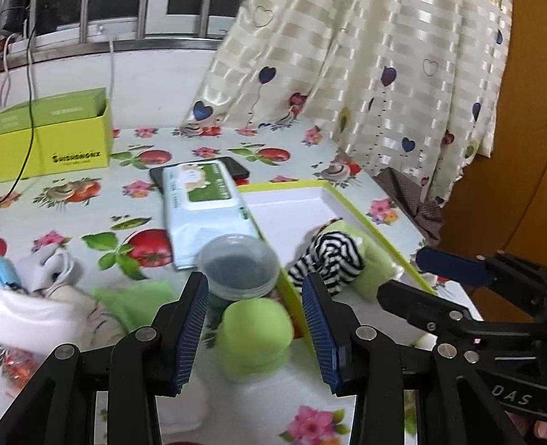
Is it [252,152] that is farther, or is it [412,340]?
[252,152]

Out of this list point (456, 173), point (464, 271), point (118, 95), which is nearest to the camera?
point (464, 271)

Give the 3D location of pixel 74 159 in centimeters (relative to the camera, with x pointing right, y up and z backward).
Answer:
(-35.0, 10.7, -39.4)

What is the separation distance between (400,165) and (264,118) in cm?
49.4

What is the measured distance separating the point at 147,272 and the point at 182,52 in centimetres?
49.3

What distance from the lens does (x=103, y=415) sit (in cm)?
14.6

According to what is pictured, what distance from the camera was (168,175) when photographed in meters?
0.32

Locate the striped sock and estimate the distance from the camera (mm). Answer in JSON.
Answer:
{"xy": [329, 257], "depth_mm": 290}

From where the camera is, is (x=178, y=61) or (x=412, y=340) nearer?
(x=412, y=340)

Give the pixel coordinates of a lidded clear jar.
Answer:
(238, 265)

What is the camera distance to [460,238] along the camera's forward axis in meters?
0.91

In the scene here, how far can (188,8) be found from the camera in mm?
512

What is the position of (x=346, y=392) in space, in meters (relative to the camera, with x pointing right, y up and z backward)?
(0.022, -0.049, -0.069)

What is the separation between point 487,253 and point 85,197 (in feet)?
3.88

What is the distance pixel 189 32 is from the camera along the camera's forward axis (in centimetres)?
54.2

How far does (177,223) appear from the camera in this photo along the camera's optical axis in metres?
0.27

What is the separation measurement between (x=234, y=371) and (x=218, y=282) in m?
0.07

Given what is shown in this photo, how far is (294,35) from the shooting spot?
19.68 inches

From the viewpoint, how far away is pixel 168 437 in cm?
15.3

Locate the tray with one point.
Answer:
(364, 225)
